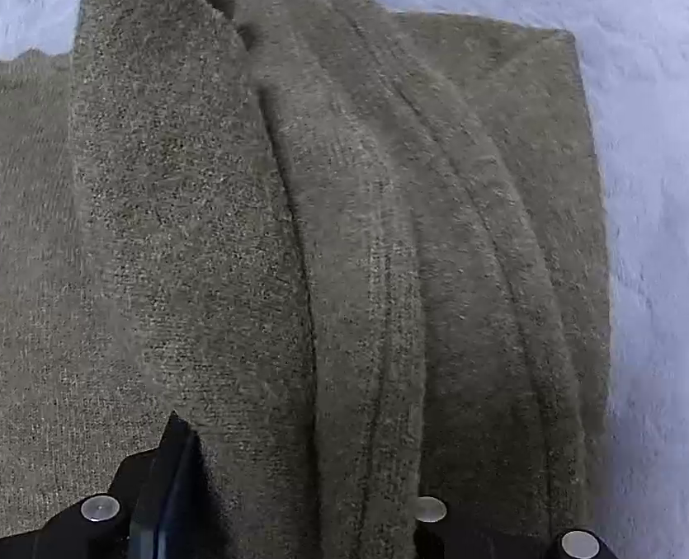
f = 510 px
shallower of pixel <11, 237> and the olive knit garment seen at <183, 231> = olive knit garment seen at <183, 231>
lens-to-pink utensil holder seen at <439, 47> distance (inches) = not in view
pixel <412, 250> depth from viewpoint (inches) = 4.7
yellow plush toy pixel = can't see any yellow plush toy
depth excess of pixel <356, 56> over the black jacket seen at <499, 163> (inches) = not in view
